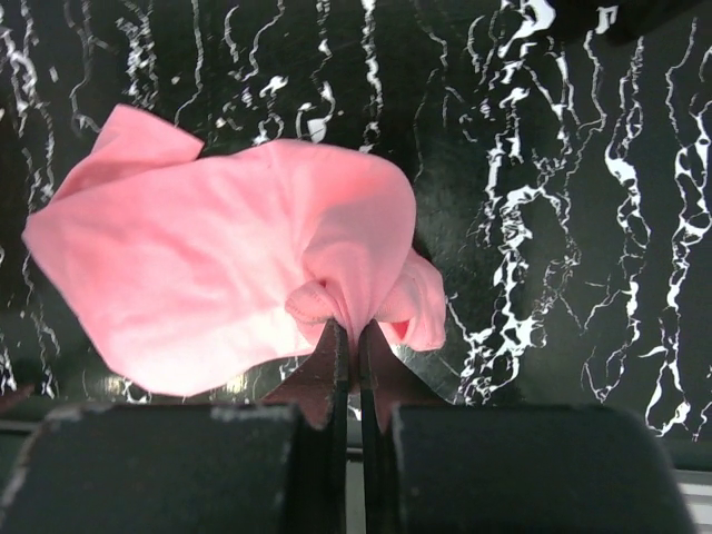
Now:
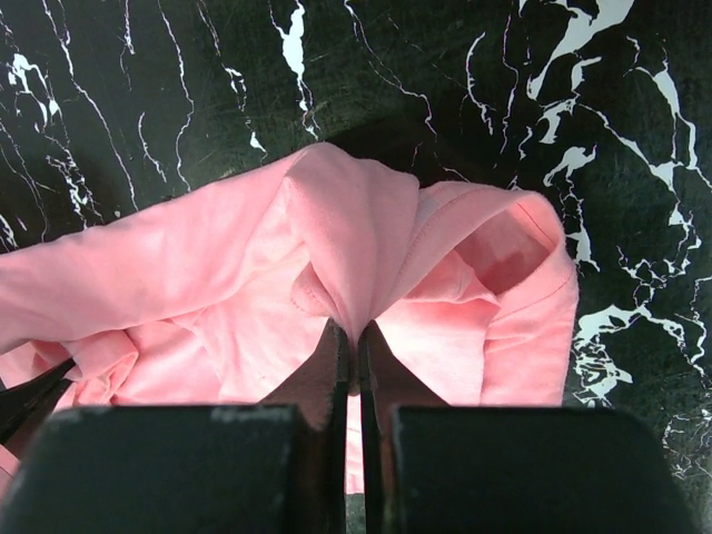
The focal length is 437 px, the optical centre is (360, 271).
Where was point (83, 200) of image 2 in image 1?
[143, 63]
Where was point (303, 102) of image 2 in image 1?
[366, 29]
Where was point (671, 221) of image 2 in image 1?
[558, 137]
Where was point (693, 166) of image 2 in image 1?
[570, 108]
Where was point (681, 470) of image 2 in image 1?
[551, 301]
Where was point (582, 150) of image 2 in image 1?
[521, 90]
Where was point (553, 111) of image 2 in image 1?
[510, 66]
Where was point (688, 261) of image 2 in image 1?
[564, 161]
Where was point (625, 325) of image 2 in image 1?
[532, 199]
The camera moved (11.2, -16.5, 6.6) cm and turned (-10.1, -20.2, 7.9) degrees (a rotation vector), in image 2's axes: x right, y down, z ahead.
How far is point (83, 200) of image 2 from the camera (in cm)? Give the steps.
Same point in image 1: (143, 63)
Lens distortion: small
Without the rotation = (143, 63) rotated by (10.1, 20.2, -7.9) degrees = (271, 13)
Parallax in x = 271 − 83 = 188 px
Pixels from centre = 271 − 360 = -89 px
Depth = (focal length × move right − pixels from centre × move ahead) / parallax = (437 × 11.2 − (-89) × 6.6) / 188 = (4894.4 − (-587.4)) / 188 = 5481.8 / 188 = 29.2 cm
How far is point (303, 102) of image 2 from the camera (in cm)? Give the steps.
Same point in image 1: (366, 29)
Lens distortion: small
Without the rotation = (366, 29) rotated by (10.1, 20.2, -7.9) degrees = (492, -114)
Parallax in y = -114 − 102 = -216 px
Pixels from centre = -114 − 271 = -385 px
Depth = (focal length × move down − pixels from centre × move ahead) / parallax = (437 × (-16.5) − (-385) × 6.6) / (-216) = (-7210.5 − (-2541)) / (-216) = -4669.5 / (-216) = 21.6 cm
